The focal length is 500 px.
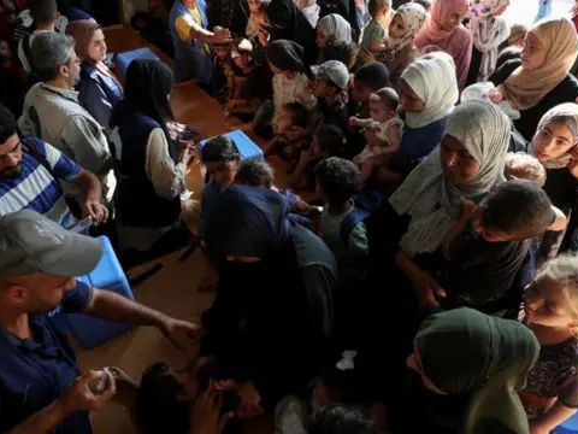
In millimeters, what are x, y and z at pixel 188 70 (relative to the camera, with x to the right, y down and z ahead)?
(-921, -1340, 4616)

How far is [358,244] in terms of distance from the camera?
2261 mm

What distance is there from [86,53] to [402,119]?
192cm

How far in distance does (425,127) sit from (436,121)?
0.20 ft

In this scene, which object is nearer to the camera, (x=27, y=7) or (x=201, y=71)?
(x=27, y=7)

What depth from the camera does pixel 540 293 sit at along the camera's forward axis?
166 centimetres

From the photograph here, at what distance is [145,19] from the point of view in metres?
5.55

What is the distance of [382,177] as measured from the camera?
2735 millimetres

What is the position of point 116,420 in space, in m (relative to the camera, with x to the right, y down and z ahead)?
(-0.71, 0.83, 2.06)

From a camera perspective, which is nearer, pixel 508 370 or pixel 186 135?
pixel 508 370

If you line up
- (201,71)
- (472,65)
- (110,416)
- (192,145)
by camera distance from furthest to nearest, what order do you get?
1. (201,71)
2. (472,65)
3. (192,145)
4. (110,416)

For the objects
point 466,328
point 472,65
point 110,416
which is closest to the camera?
point 466,328

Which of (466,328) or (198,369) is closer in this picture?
(466,328)

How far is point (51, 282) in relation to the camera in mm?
1382

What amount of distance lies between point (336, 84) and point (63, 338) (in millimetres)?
2193

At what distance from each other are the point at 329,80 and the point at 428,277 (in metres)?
1.68

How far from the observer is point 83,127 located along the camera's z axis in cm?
250

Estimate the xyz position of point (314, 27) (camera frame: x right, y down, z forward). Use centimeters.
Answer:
(20, -150, 399)

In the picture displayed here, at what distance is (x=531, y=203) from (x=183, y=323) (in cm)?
137

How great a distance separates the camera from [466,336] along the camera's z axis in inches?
55.2

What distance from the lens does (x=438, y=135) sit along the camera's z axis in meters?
2.53

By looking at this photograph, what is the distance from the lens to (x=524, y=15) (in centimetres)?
574

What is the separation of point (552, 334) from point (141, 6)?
5368 millimetres
